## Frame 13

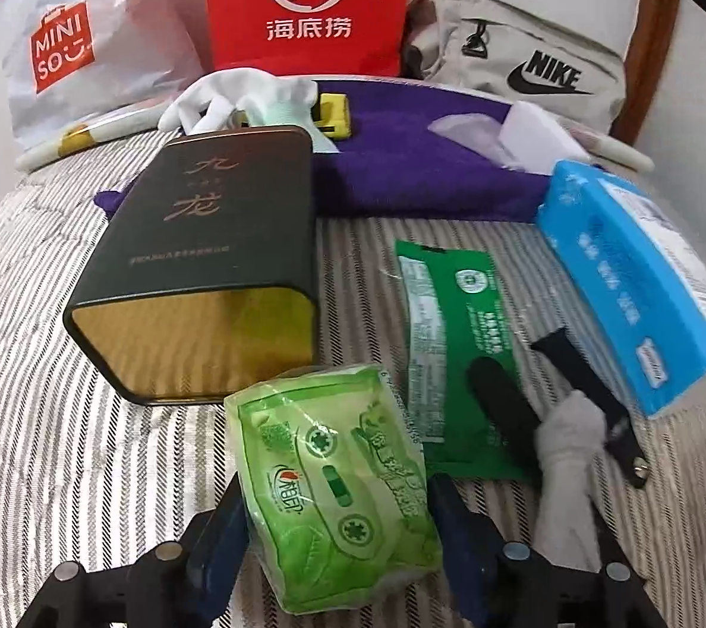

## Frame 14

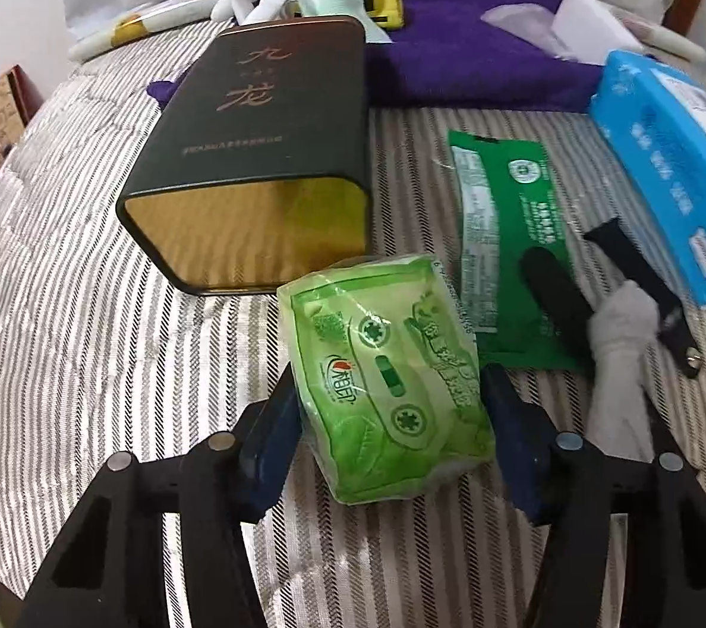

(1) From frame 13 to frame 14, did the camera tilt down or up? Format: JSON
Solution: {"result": "down"}
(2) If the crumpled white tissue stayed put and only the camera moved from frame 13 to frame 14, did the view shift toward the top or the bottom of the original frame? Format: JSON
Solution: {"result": "the bottom"}
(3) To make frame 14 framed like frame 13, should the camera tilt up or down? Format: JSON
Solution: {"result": "up"}
